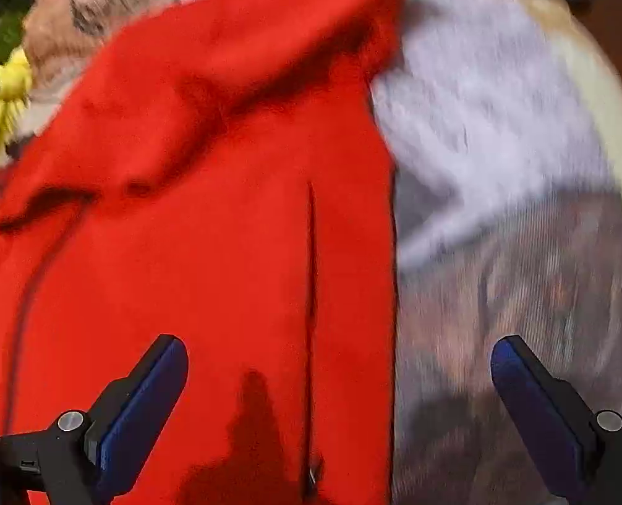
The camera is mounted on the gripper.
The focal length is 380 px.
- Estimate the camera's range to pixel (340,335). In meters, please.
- About 0.144 m from the camera.
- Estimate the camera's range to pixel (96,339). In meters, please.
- About 0.163 m from the camera.
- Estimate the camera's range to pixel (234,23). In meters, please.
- About 0.235 m from the camera.
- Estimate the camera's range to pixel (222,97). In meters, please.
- About 0.216 m from the camera.
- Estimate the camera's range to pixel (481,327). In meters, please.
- About 0.135 m from the camera.
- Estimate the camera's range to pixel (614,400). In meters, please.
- About 0.102 m from the camera.
